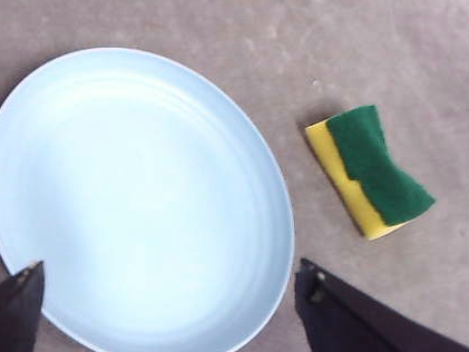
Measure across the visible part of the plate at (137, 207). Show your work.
Actual size ≈ 19.9 cm
Edge pixels: (31, 74), (247, 342)
Size in the image = √((247 - 31)² + (342 - 74)²) = 344 px
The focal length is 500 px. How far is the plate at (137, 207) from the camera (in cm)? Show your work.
Depth = focal length · actual size / size in the image = 500 · 19.9 / 344 = 28.9 cm
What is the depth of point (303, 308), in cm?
12.6
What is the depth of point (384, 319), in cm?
9.7
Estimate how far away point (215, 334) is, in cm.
29.3
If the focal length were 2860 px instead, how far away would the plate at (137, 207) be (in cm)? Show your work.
Depth = focal length · actual size / size in the image = 2860 · 19.9 / 344 = 165.4 cm
